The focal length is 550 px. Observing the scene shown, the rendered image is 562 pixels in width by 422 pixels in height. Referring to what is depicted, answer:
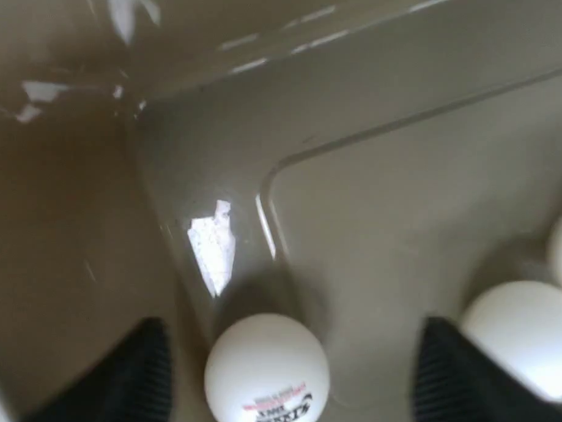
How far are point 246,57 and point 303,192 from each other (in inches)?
1.78

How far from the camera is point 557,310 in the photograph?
18.0 cm

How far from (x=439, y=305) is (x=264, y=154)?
8.2cm

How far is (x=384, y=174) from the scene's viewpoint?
0.585 ft

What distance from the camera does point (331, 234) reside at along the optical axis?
0.183 metres

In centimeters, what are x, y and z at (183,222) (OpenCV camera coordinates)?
(-3.2, 0.4, 17.9)

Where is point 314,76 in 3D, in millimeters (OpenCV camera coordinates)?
(10, -40, 168)

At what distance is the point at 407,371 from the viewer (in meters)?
0.199

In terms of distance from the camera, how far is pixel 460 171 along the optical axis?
181mm

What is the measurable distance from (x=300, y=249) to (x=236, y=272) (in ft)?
0.074

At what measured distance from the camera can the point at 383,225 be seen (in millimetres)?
183

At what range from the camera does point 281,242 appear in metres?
0.183

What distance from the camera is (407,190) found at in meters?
0.181

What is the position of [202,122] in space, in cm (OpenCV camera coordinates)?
(-2.4, -2.7, 17.0)

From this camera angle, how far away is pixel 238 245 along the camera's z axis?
0.183m

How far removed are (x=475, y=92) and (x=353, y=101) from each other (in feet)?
0.126

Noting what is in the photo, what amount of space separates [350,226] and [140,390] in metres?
0.103

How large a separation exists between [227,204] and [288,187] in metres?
0.021
